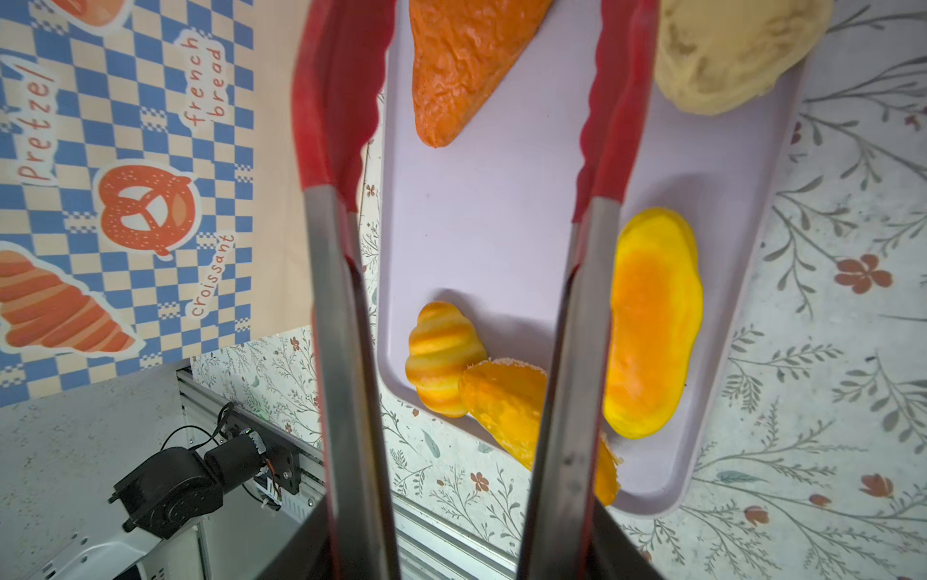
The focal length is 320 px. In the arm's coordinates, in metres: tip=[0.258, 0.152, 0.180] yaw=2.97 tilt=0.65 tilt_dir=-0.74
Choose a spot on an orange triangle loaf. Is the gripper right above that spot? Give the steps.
Orange triangle loaf: pixel (471, 37)
Where the gripper would land: (580, 329)
Offset right in the image: about -0.064 m
Offset up in the image: about 0.177 m
Image right, in the arm's axes = (cos(yaw), sin(yaw)) = (cos(2.97), sin(2.97)) = (-0.985, 0.171)
Image up, in the arm's axes = (-sin(yaw), cos(yaw)) = (-0.171, -0.985)
Move = offset right * image right + offset up * image up = -0.064 * (-0.985, 0.171) + 0.177 * (-0.171, -0.985) = (0.033, -0.185) m
Goal = tip + move = (0.258, 0.152) + (0.033, -0.185) = (0.291, -0.033) m
Length of the move = sqrt(0.033^2 + (-0.185)^2) = 0.188 m
Lined up (within 0.02 m)? 0.188 >= 0.02, so no
